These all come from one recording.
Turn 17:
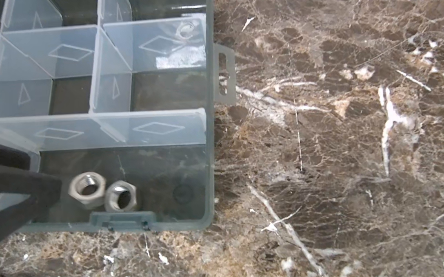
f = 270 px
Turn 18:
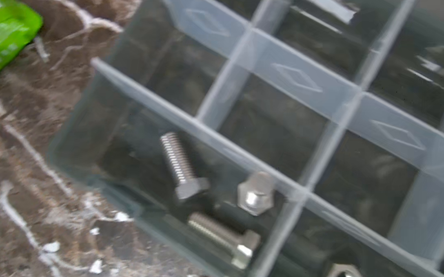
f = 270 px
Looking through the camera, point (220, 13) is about 0.18 metres away.
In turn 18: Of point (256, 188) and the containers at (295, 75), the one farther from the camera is the containers at (295, 75).
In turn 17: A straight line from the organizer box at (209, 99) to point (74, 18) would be 0.18 metres long.
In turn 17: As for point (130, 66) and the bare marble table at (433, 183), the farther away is point (130, 66).
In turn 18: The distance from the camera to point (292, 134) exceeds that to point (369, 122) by 0.03 metres.
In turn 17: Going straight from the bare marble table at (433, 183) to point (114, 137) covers 0.24 metres.
